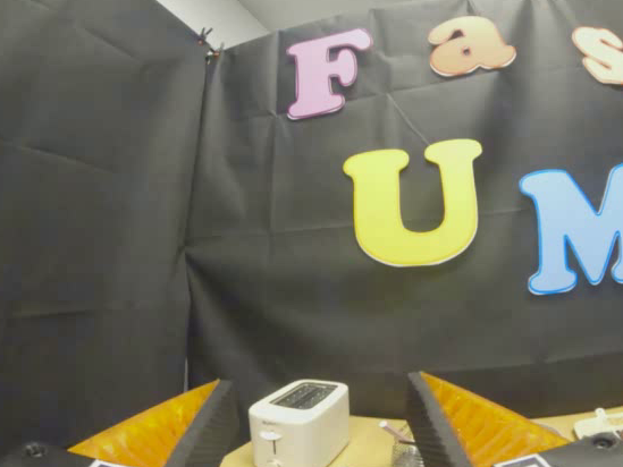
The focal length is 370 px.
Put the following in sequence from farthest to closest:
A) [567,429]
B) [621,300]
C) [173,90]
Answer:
[173,90]
[621,300]
[567,429]

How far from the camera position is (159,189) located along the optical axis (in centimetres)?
100.2

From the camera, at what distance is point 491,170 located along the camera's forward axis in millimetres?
807

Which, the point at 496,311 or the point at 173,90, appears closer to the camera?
the point at 496,311

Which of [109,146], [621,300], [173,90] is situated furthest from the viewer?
[173,90]

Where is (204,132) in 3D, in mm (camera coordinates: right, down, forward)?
(-375, -402, 1190)

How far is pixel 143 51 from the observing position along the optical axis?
96.3 cm

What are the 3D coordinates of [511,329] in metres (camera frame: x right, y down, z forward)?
(0.465, 0.257, 0.732)

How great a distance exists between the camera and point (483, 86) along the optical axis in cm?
83.5

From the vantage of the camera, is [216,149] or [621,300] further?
[216,149]

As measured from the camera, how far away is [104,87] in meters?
0.831

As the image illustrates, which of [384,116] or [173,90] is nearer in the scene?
[384,116]

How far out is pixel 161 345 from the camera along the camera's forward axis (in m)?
0.902

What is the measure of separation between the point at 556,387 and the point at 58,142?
137.3cm

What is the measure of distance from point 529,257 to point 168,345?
3.195 ft

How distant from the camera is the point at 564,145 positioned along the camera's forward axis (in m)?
0.732

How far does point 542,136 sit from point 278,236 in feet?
2.567

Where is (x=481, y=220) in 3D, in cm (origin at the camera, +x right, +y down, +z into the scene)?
(40.7, -3.3, 80.1)

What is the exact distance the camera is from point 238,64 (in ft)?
4.018

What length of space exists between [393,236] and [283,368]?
1.690 feet

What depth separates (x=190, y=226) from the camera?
113.4 centimetres

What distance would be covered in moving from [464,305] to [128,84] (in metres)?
1.161

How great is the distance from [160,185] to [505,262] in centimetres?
96.8
